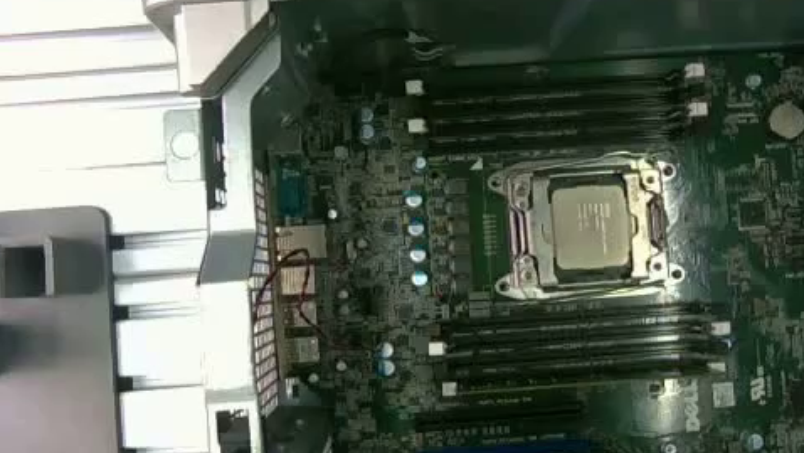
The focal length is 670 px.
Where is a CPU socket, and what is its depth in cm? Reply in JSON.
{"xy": [586, 218], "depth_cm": 35.2}
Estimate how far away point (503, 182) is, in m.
0.359
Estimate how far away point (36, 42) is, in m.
0.377
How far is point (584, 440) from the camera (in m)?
0.354
